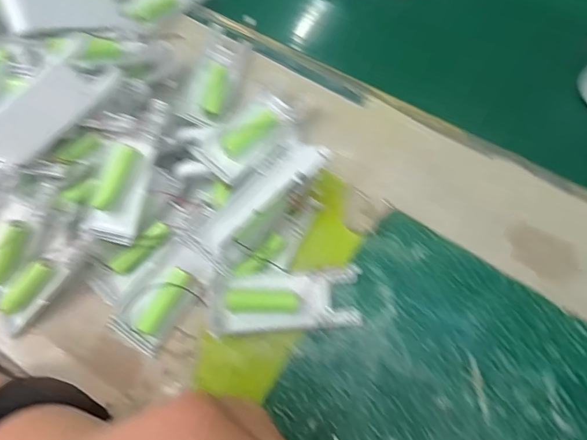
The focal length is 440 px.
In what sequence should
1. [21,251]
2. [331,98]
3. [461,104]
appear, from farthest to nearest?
[461,104], [331,98], [21,251]

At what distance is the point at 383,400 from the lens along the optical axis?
31.2cm

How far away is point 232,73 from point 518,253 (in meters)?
0.27

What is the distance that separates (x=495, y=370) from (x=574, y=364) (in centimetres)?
5.3

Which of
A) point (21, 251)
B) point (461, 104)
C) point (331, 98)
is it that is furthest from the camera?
point (461, 104)

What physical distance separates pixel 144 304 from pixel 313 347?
12.3 cm

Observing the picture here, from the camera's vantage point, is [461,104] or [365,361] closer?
[365,361]

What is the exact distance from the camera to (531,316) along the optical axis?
32.8 cm

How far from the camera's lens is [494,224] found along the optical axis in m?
0.35

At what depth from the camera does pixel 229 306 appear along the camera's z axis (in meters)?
0.30

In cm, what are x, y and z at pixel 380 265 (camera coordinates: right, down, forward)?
(6.3, 3.2, 33.6)

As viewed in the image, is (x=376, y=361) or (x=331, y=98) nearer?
(x=376, y=361)

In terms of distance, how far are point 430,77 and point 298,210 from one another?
334mm

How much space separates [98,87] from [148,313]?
0.16m

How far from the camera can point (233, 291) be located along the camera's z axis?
0.30 metres

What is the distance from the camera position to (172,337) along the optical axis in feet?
1.04

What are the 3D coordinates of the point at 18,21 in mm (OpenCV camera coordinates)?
(-200, -143, 288)

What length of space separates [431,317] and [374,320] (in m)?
0.04

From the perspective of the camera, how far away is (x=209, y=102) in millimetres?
350

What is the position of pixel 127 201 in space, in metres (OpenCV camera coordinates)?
(-0.121, -0.014, 0.307)

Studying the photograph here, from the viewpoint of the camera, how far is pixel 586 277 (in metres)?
0.34

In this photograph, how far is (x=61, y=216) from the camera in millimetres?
296

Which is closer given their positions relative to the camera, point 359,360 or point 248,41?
point 359,360
